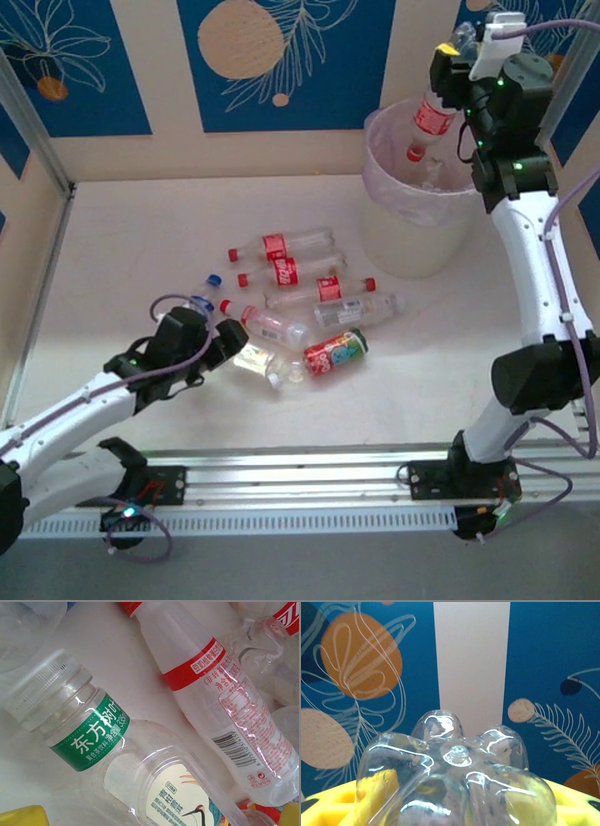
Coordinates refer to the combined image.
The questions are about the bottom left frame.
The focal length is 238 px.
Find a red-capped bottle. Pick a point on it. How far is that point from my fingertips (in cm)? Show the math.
Where the fingertips would meet: pixel (163, 817), depth ~ 9.4 cm
Red-capped bottle: pixel (226, 705), depth ~ 16.0 cm
Forward = object depth - fingertip depth = 16.0 - 9.4 = 6.6 cm
Right of the fingertips ~ 4.4 cm
Down from the fingertips ~ -5.1 cm
Distance = sqrt(forward**2 + right**2 + down**2) = sqrt(6.6**2 + 4.4**2 + (-5.1)**2) = 9.4 cm
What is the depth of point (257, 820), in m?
0.212
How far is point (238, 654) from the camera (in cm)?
19.0
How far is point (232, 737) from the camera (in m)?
0.170
